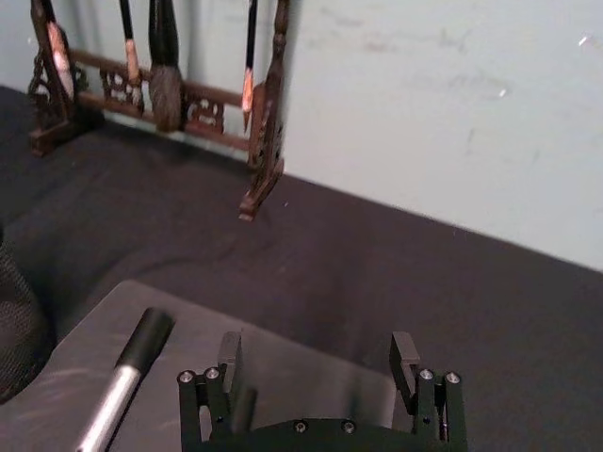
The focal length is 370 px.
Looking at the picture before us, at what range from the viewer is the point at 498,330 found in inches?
12.46

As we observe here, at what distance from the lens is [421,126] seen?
0.366 metres

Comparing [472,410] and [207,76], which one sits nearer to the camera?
[472,410]

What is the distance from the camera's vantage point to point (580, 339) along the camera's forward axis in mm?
321

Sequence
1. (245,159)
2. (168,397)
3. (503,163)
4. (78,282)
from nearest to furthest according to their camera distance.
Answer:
1. (168,397)
2. (78,282)
3. (503,163)
4. (245,159)

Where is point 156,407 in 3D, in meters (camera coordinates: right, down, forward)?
(-0.089, 0.114, 0.231)

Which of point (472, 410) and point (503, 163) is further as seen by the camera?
point (503, 163)

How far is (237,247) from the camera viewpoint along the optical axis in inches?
13.69

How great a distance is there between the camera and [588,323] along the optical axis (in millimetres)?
336

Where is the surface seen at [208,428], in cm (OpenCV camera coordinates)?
(-5.5, 12.4, 22.5)

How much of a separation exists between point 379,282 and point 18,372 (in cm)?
27.2

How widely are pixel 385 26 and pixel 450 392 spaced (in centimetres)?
30.5

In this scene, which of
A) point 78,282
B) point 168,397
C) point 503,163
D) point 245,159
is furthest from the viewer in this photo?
point 245,159

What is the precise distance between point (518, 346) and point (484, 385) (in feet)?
0.189

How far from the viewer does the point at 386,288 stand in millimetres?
334

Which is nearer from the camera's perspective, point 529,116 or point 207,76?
point 529,116

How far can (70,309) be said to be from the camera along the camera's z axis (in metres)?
0.276

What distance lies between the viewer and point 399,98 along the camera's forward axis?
14.05 inches

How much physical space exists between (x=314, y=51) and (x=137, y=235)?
243 mm

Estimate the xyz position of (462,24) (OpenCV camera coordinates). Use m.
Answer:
(0.135, -0.168, 0.306)

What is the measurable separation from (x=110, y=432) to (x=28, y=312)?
0.297 feet

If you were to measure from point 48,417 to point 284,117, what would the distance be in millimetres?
330

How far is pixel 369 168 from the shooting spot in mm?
410
